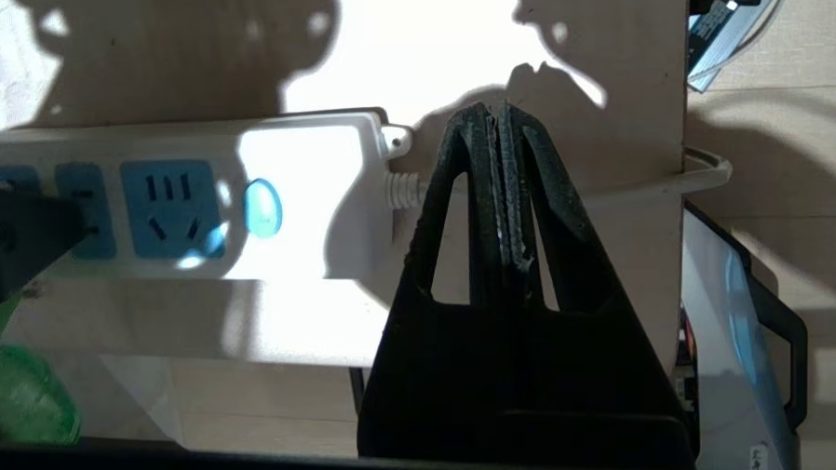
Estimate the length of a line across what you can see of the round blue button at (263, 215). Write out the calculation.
Real size ≈ 2.0 cm
Edges: (263, 180), (263, 237)
Apparent size = 237 − 180 = 57 px
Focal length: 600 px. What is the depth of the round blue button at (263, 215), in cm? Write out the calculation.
Distance = focal length × real size / apparent size = 600 × 2.0 / 57 = 21.1 cm
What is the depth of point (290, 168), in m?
0.202
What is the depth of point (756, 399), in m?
0.794
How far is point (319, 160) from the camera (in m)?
0.201
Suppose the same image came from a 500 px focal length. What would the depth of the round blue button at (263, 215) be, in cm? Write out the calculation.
Distance = focal length × real size / apparent size = 500 × 2.0 / 57 = 17.5 cm
